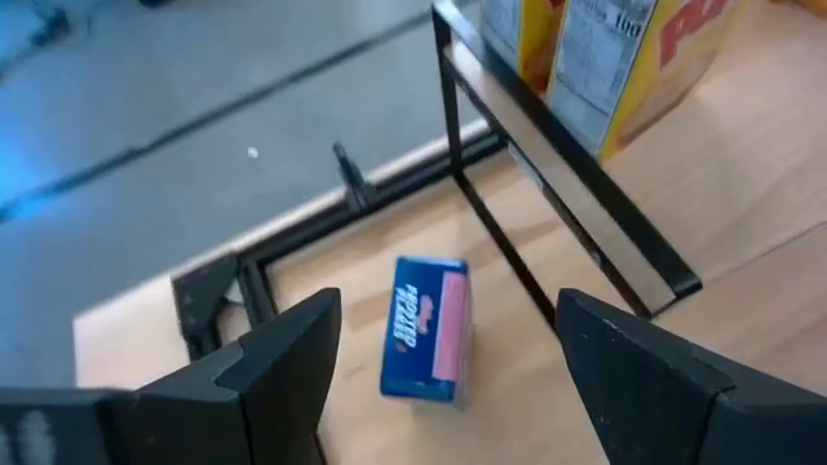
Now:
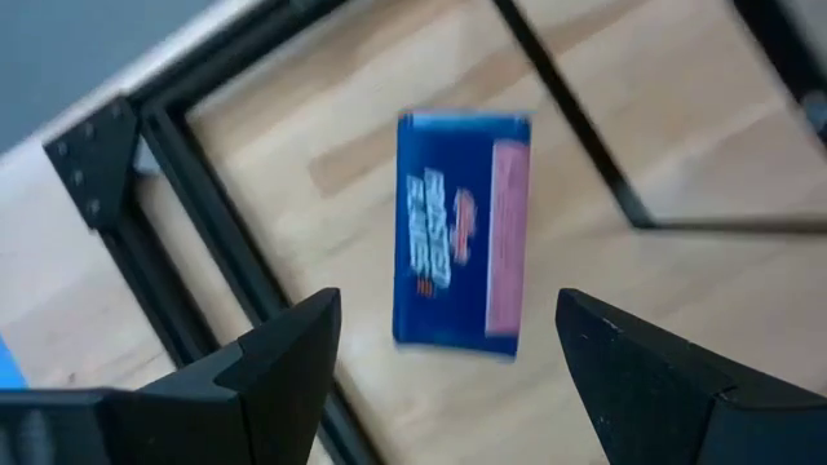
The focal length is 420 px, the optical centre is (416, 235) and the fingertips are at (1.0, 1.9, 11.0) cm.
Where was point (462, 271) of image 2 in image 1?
[422, 338]
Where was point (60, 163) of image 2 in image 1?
[179, 291]
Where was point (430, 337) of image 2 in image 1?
[402, 378]
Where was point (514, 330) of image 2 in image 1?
[451, 378]
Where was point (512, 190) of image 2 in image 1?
[453, 298]
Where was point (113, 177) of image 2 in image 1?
[210, 302]
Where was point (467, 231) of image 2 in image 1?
[426, 317]
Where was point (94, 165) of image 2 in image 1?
[200, 294]
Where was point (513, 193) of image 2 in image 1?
[453, 299]
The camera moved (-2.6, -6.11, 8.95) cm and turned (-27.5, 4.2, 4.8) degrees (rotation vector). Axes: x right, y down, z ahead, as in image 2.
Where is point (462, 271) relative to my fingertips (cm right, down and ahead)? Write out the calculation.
In image 1: (422, 338)
Lens distortion: small
Without the rotation = (422, 338) rotated by (27.5, -4.2, -4.8) degrees = (391, 133)
Disparity in y = 133 - 271 = -138 px
Pixels from centre = 133 - 235 = -102 px
Depth = (focal length × move down - pixels from centre × move ahead) / disparity = (420 × (-6.11) - (-102) × 8.95) / (-138) = (-2566.2 - (-912.9)) / (-138) = -1653.3 / (-138) = 12.0 cm
Right of the camera = (x - centre x) × depth / focal length = (462 - 416) × 12.0 / 420 = 1.3 cm
Down from the camera = (y - centre y) × depth / focal length = (271 - 235) × 12.0 / 420 = 1.0 cm
Offset = (right, down, depth) - fingertips = (1.3, 1.0, 12.0) - (1.0, 1.9, 11.0) = (0.3, -0.9, 1.0) cm
Between the fingers? maybe
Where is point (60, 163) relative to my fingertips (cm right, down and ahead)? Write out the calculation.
In image 1: (179, 291)
Lens distortion: small
Without the rotation = (179, 291) rotated by (27.5, -4.2, -4.8) degrees = (122, 105)
Disparity in x = 122 - 60 = 62 px
Pixels from centre = 122 - 416 = -294 px
Depth = (focal length × move right - pixels from centre × move ahead) / disparity = (420 × (-2.6) - (-294) × 8.95) / 62 = (-1092 - (-2631.3)) / 62 = 1539.3 / 62 = 24.8 cm
Right of the camera ≈ -21.3 cm
Down from the camera ≈ -4.3 cm
Offset = (right, down, depth) - fingertips = (-21.3, -4.3, 24.8) - (1.0, 1.9, 11.0) = (-22.3, -6.2, 13.8) cm
Between the fingers? no
